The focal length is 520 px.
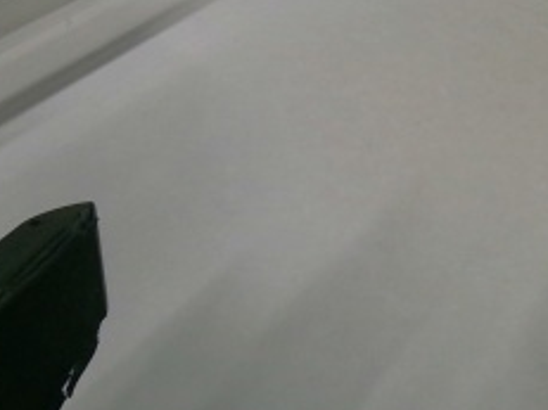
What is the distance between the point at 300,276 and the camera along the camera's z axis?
141mm

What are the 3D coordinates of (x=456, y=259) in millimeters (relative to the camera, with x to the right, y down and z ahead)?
(52, 15, 146)

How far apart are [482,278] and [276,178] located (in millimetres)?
65

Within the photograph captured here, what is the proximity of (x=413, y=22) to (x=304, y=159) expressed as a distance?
8.0cm

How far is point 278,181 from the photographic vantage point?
156 mm

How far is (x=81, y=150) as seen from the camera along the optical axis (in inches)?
6.24

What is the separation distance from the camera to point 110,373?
0.412 feet

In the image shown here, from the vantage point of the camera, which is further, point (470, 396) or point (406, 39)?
point (406, 39)

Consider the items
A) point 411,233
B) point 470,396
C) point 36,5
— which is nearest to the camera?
point 470,396

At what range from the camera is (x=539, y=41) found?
0.638 feet

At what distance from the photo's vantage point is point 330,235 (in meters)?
0.148

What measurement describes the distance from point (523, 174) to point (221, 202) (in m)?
0.095

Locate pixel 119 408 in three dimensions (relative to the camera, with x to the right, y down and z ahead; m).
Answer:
(-0.036, 0.048, 0.122)

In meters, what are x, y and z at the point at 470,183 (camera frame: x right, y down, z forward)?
(0.061, -0.007, 0.159)

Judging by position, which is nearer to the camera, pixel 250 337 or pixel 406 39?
pixel 250 337

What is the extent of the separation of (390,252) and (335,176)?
0.095 feet

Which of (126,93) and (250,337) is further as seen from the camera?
(126,93)

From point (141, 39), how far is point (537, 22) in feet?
0.504

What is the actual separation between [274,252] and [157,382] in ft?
0.148

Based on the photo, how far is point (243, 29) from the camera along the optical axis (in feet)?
0.623

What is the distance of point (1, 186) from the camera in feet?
0.494

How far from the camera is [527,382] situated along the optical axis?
129mm

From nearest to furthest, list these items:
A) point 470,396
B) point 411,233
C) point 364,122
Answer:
point 470,396
point 411,233
point 364,122
